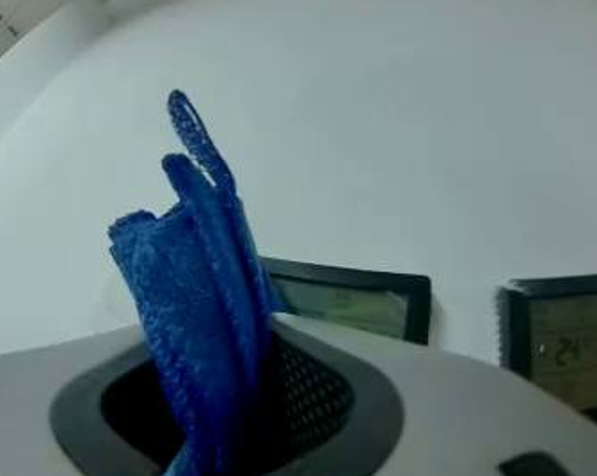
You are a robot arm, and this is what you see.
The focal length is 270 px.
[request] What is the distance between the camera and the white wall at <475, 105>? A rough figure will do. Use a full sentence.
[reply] The z-distance from the camera to the white wall at <475, 105> is 166 millimeters.
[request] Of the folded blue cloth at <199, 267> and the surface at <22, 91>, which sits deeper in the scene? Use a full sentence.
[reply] In terms of distance to the camera, between the folded blue cloth at <199, 267> and the surface at <22, 91> the larger belongs to the surface at <22, 91>.
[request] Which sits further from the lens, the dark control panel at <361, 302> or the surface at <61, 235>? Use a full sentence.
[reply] Between the surface at <61, 235> and the dark control panel at <361, 302>, the greater distance from the camera belongs to the surface at <61, 235>.
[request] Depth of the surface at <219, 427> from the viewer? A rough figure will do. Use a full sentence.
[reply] The camera is separated from the surface at <219, 427> by 71 millimeters.
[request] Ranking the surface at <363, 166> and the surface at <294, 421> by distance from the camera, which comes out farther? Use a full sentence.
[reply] Comparing the surface at <294, 421> and the surface at <363, 166>, the more distant object is the surface at <363, 166>.
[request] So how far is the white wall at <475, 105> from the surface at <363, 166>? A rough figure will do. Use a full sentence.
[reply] Between the white wall at <475, 105> and the surface at <363, 166>, the distance is 97 millimeters.
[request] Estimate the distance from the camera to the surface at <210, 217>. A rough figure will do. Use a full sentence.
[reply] The surface at <210, 217> sits 81 millimeters from the camera.
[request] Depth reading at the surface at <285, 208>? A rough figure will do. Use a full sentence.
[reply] Relative to the camera, the surface at <285, 208> sits at a depth of 176 millimeters.
